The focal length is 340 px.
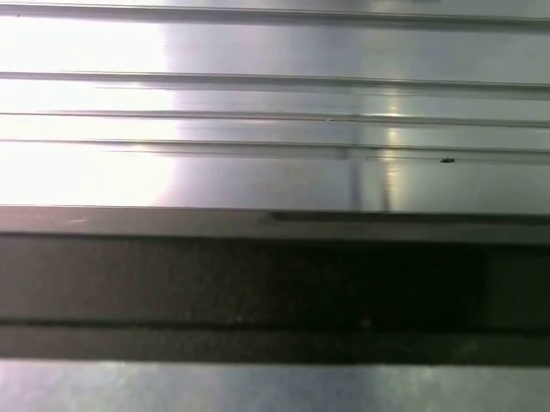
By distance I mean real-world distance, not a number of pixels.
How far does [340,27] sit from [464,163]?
0.113 meters

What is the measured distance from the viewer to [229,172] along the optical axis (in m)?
0.209

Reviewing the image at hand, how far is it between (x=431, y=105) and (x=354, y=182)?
0.067 meters

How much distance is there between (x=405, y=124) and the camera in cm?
20.9

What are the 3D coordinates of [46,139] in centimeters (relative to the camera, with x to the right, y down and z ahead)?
(-13.7, -4.3, 20.4)

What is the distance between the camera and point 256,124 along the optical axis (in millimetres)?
206

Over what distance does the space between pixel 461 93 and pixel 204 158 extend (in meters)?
0.163

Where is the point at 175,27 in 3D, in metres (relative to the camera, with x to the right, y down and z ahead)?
(-0.058, -0.108, 0.201)

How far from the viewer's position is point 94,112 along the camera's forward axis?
20.3cm

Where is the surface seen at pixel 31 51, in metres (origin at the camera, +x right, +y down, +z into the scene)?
(-0.143, -0.094, 0.200)

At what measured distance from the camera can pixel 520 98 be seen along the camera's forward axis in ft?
0.684

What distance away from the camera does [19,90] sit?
7.93 inches

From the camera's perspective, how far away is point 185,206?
0.210 meters

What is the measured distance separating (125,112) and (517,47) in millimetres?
241

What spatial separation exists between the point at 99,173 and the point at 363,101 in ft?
0.547

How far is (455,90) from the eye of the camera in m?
0.207

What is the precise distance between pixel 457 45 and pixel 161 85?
7.12 inches

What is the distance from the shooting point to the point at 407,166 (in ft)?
0.693
